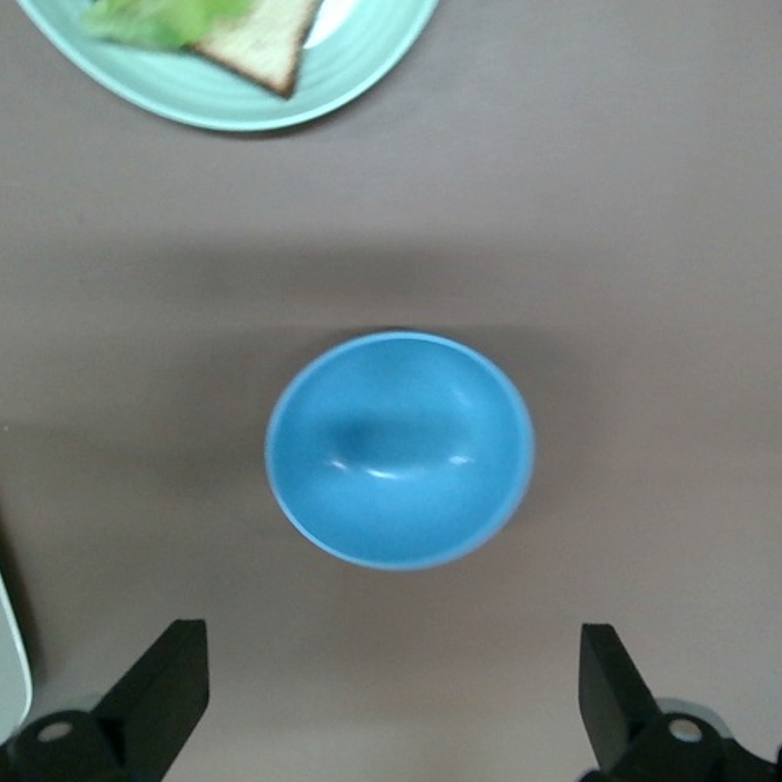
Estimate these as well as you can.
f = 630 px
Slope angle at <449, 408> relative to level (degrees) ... 12
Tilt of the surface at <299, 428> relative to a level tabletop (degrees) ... 57
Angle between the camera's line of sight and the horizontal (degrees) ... 70
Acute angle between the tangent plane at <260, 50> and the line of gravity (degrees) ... 87
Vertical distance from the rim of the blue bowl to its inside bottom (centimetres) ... 4.5
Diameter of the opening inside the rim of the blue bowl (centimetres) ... 12.7
